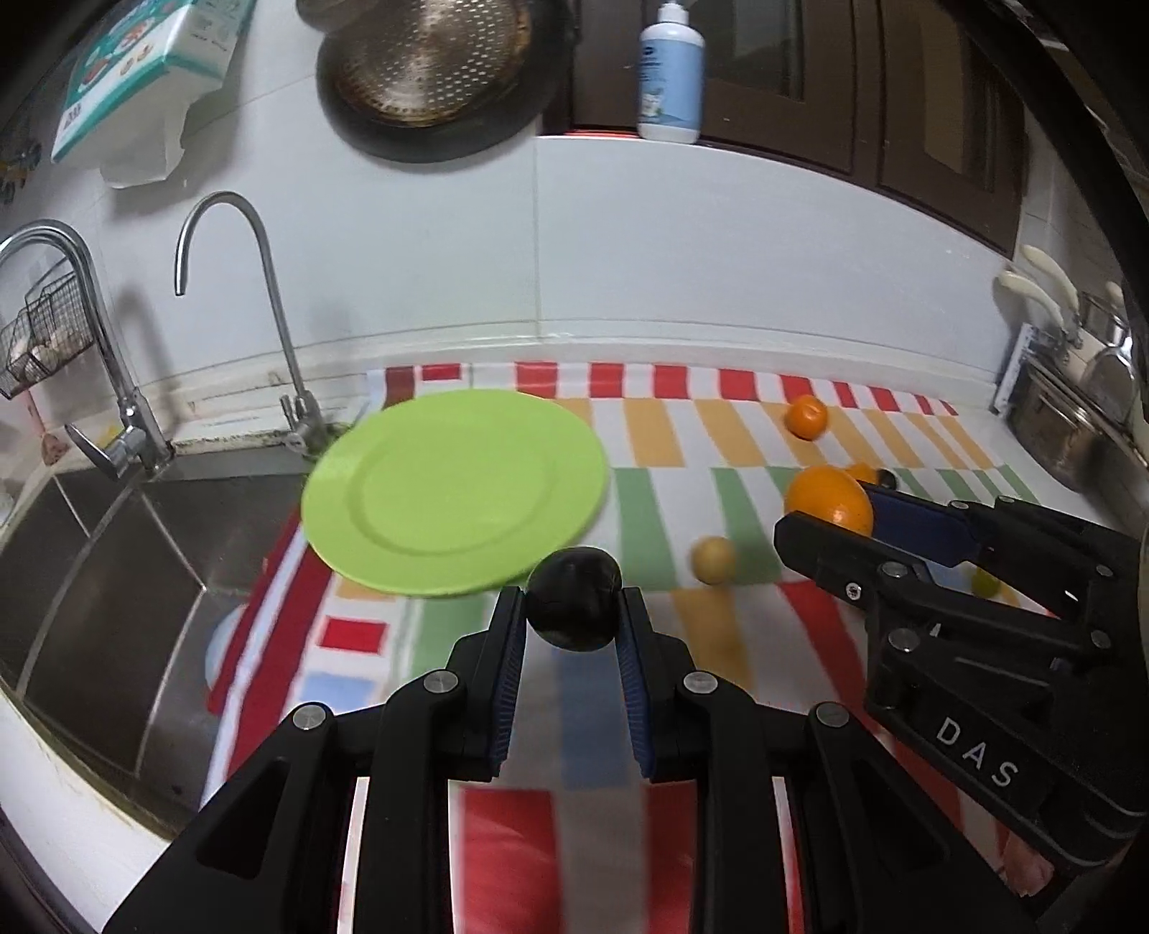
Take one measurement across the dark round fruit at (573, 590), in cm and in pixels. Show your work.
Actual size ≈ 2.9 cm
Opposite edges: (568, 649), (577, 546)
Size in pixels = √((577 − 568)² + (649 − 546)²) = 103 px
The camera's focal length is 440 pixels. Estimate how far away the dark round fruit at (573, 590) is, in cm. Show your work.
Distance = focal length × actual size ÷ size in pixels = 440 × 2.9 ÷ 103 = 12.4 cm
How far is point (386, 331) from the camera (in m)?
0.408
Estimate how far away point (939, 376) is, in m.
0.431
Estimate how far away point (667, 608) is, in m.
0.235
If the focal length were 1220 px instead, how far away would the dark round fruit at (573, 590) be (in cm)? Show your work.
Distance = focal length × actual size ÷ size in pixels = 1220 × 2.9 ÷ 103 = 34.3 cm
